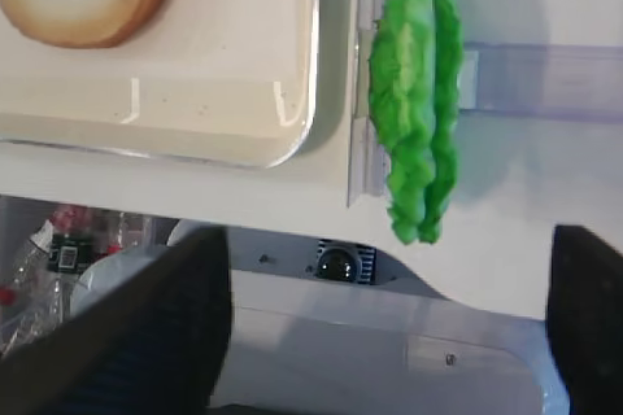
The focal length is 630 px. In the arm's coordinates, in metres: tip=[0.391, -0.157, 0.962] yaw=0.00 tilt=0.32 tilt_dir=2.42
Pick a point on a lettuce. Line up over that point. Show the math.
Lettuce: pixel (415, 74)
Where the gripper would land: (449, 173)
Gap right in the picture ~ -0.007 m
Gap up in the picture ~ 0.033 m
Picture right, in the arm's axes = (cos(yaw), sin(yaw)) = (cos(0.00), sin(0.00)) = (1.000, 0.000)
Picture up, in the arm's axes = (-sin(yaw), cos(yaw)) = (0.000, 1.000)
Move = gap right * picture right + gap up * picture up = -0.007 * (1.000, 0.000) + 0.033 * (0.000, 1.000) = (-0.007, 0.033) m
New position = tip + move = (0.391, -0.157) + (-0.007, 0.033) = (0.384, -0.124) m
Length of the move = sqrt((-0.007)**2 + 0.033**2) = 0.034 m
Lined up already (within 0.02 m)? 0.034 >= 0.02, so no
